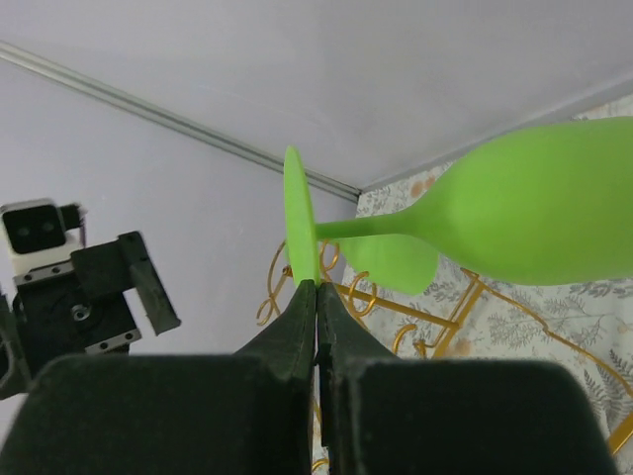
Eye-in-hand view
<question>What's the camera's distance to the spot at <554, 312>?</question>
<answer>approx. 0.497 m</answer>
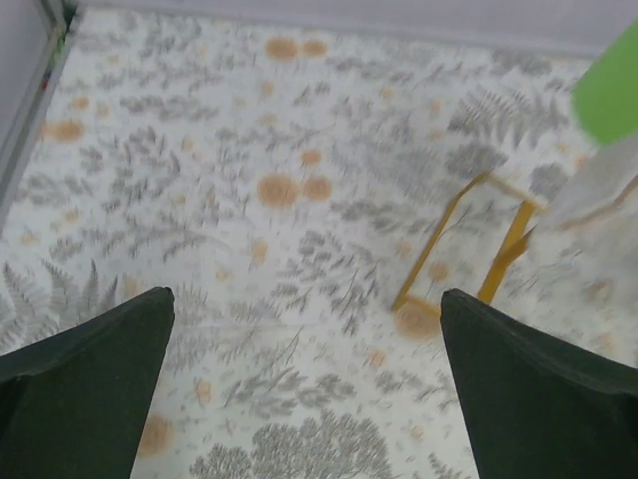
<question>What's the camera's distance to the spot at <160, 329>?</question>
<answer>approx. 0.138 m</answer>
